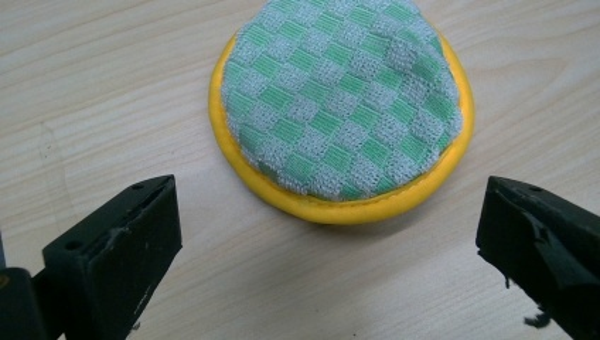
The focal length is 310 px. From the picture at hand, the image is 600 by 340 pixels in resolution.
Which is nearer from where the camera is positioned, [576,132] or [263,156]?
[263,156]

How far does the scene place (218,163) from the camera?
154 millimetres

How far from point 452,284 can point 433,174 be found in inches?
2.03

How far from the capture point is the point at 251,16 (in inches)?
6.92

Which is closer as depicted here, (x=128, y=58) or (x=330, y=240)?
(x=330, y=240)

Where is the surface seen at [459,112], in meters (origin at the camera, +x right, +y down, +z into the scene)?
(0.065, -0.023, 0.124)

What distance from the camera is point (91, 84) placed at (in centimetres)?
16.7

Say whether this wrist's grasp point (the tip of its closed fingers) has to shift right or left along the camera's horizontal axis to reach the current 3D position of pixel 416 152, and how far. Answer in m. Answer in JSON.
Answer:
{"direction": "right", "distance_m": 0.038}

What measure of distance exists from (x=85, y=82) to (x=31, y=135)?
3.8 cm

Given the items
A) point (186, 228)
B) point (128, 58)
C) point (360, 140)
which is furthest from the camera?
point (128, 58)

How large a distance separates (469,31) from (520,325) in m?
0.149

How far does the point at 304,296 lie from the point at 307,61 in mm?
104

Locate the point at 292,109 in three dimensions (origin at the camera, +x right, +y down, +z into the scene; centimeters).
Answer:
(-0.3, -2.5, 12.9)

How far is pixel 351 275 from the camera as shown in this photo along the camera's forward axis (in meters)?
0.139

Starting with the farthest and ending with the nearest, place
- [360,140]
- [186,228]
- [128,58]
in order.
[128,58], [186,228], [360,140]

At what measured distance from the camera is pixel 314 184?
0.401 feet

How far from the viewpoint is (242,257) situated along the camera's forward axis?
0.142 meters

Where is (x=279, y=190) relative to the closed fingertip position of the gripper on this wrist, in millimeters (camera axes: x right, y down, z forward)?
(-18, 1, 18)

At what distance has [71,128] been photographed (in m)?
0.160

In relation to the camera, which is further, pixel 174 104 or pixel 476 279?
pixel 174 104

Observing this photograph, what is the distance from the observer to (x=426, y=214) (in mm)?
145

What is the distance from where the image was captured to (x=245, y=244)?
0.470 ft

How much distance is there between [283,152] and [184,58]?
0.298 ft

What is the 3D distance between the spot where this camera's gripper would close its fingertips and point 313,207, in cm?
1.7

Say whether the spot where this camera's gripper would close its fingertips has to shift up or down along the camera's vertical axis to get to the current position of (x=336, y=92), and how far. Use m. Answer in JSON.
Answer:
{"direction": "up", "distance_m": 0.040}

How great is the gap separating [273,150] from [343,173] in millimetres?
30

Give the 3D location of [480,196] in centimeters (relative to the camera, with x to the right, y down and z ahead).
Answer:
(8.7, 1.2, 14.7)
